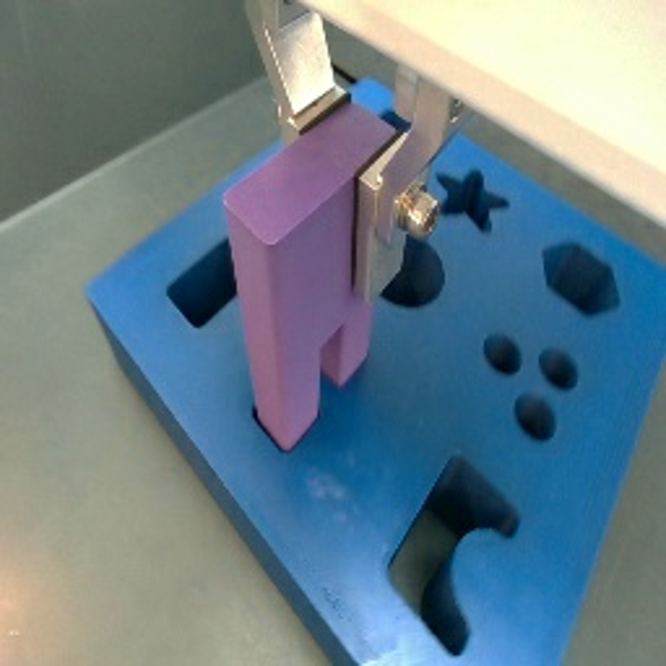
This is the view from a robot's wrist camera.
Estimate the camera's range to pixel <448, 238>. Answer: 0.228 meters
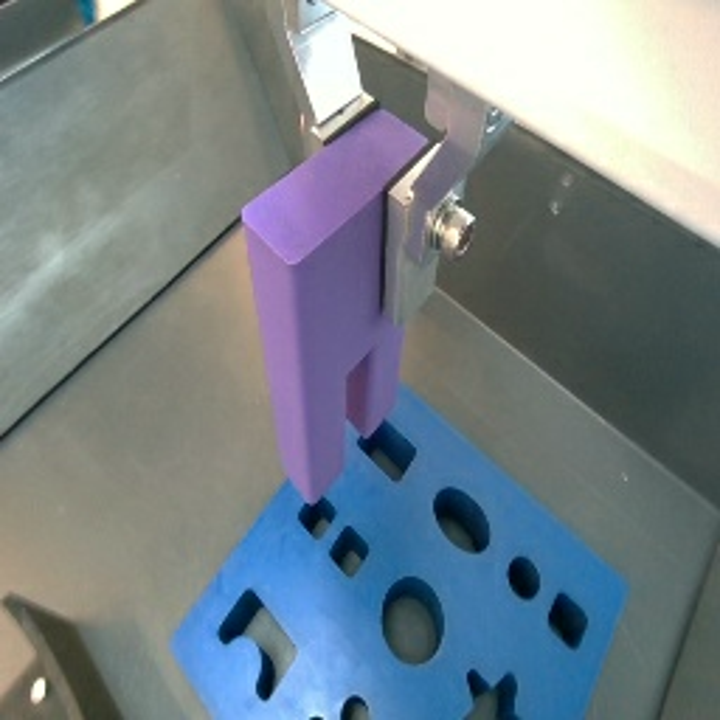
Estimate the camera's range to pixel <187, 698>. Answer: 0.329 meters
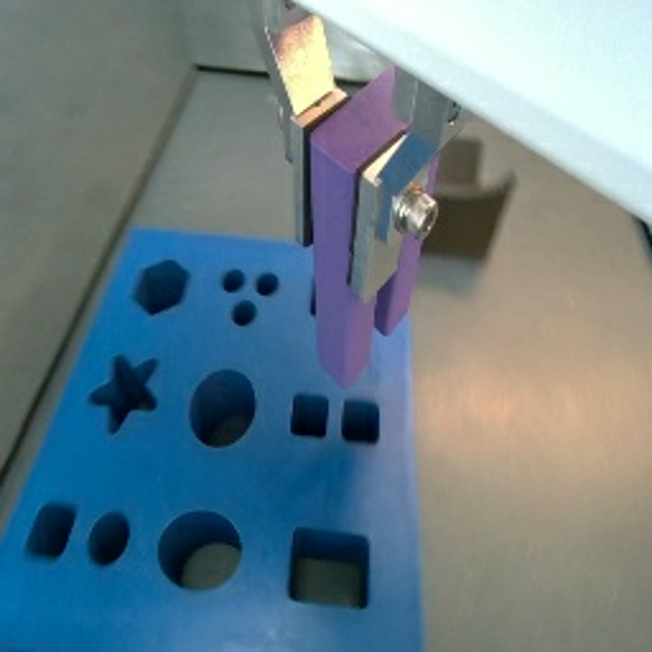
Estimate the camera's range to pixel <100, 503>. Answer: 0.228 meters
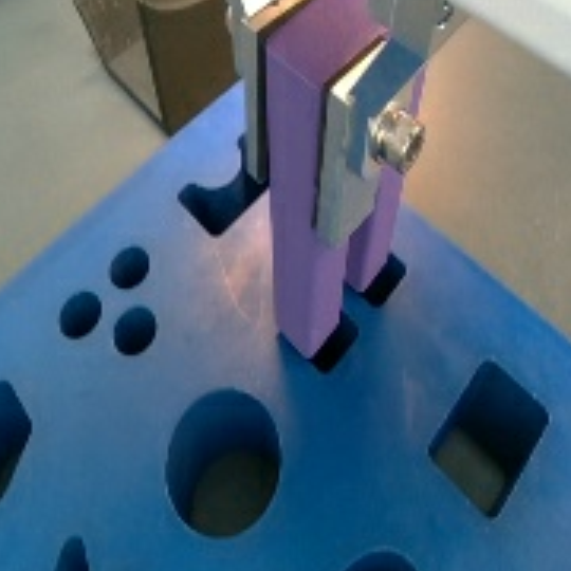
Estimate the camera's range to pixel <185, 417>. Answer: 0.194 meters
